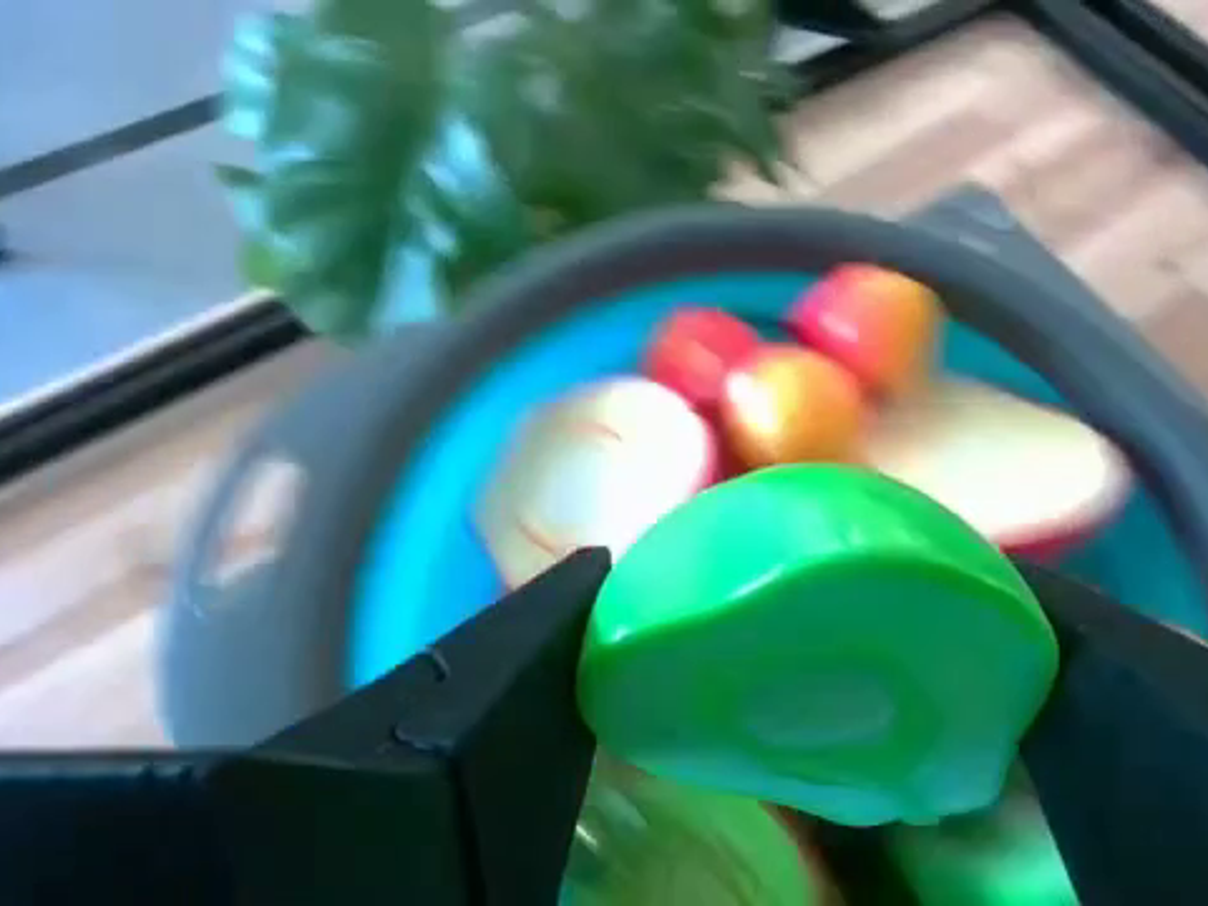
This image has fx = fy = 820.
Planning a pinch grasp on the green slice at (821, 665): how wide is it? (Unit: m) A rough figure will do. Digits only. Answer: 0.05
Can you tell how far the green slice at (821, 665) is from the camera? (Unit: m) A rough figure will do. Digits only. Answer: 0.08
